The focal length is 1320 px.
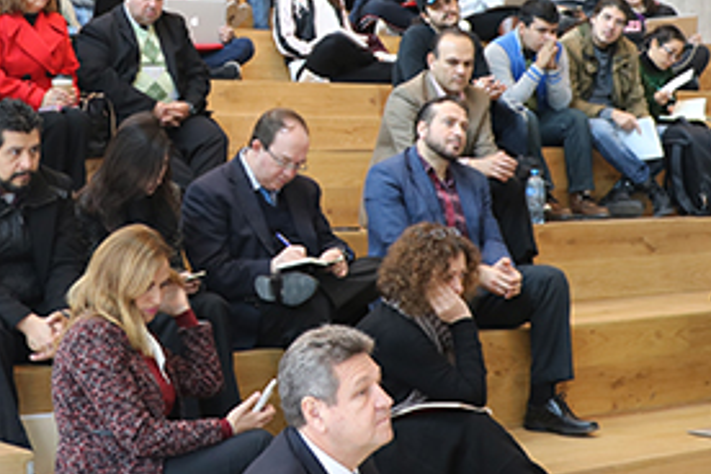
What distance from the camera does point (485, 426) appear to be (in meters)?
3.68

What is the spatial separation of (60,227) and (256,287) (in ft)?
2.02

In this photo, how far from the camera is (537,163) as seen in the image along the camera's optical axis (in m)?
5.88

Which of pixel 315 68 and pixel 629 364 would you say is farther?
pixel 315 68

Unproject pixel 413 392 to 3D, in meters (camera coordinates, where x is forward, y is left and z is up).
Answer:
(3.78, -0.16, -0.43)

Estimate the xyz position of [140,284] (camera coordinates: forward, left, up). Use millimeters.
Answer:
(3201, 522, -117)

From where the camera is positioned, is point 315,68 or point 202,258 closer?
point 202,258

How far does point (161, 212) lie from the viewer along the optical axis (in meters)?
4.16

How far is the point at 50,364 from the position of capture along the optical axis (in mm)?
3774

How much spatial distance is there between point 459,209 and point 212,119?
1.22m

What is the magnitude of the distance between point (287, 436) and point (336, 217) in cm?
289

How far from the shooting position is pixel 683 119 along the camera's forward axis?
6.52m

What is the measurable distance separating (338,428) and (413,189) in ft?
6.84

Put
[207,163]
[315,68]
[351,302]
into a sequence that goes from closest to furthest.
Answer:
[351,302]
[207,163]
[315,68]

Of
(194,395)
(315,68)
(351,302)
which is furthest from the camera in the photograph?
(315,68)

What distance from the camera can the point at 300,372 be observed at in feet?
8.37

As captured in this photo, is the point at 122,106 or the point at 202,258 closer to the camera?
the point at 202,258

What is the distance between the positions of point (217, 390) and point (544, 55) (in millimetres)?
2997

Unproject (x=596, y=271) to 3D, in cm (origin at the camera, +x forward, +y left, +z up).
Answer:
(557, -97, -14)

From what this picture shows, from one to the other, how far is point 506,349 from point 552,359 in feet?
0.51

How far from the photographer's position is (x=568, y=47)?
6.34m

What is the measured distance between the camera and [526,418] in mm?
4531

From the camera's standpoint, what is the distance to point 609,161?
6.34m
